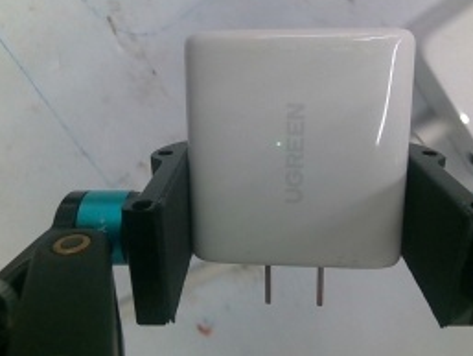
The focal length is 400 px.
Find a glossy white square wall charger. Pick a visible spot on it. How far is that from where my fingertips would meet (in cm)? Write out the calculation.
Where the fingertips would meet: pixel (291, 194), depth ≈ 11.4 cm
Glossy white square wall charger: pixel (299, 94), depth ≈ 8.6 cm
Forward = object depth - fingertip depth = 8.6 - 11.4 = -2.8 cm
Right of the fingertips ≈ -0.1 cm
Down from the fingertips ≈ -2.3 cm
Straight-line distance = sqrt(forward^2 + right^2 + down^2) = sqrt((-2.8)^2 + (-0.1)^2 + (-2.3)^2) = 3.6 cm
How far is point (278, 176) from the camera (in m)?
0.090
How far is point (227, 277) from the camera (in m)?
0.235
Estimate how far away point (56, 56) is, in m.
0.218
